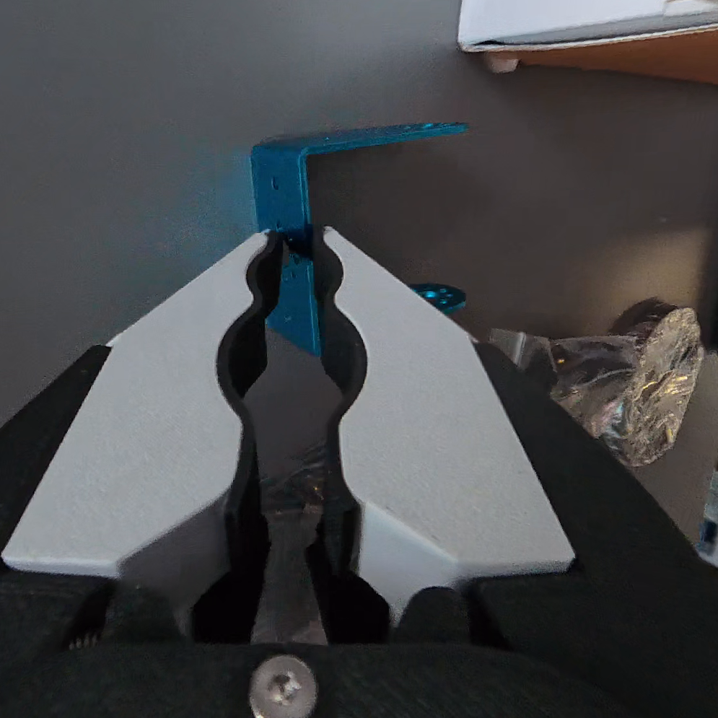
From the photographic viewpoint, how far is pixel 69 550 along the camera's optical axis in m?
0.066

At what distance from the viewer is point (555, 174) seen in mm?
246

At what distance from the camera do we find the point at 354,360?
0.323ft

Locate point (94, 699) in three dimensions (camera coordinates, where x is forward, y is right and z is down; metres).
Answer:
(0.052, -0.023, 0.029)

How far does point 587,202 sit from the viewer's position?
26.9 centimetres

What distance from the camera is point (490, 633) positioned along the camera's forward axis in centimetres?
6.5

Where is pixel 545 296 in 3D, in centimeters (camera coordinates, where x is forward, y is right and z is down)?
(26.9, 8.2, -3.1)

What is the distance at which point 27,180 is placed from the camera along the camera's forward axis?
0.381ft

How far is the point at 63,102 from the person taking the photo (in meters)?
0.115

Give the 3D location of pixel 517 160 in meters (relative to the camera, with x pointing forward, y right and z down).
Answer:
(0.227, 0.061, -0.080)

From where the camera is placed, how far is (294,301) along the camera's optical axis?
154 millimetres

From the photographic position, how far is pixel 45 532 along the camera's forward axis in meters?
0.067
